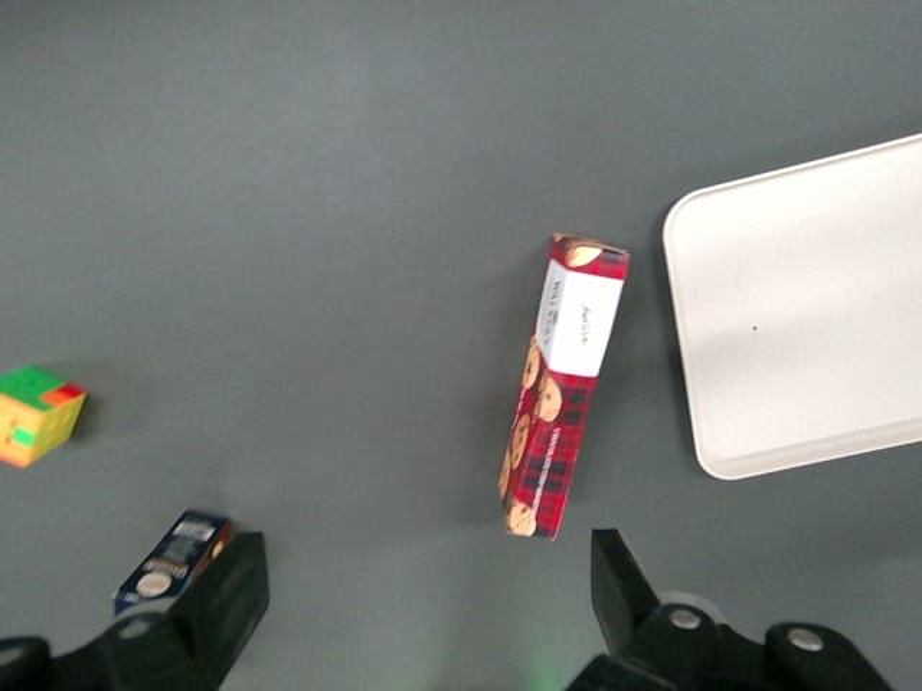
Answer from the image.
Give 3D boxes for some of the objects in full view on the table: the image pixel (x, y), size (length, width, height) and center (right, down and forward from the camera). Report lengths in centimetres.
1. red plaid cookie box: [584, 279]; [23.3, 4.8, 8.8]; [7.4, 2.9, 45.3] cm

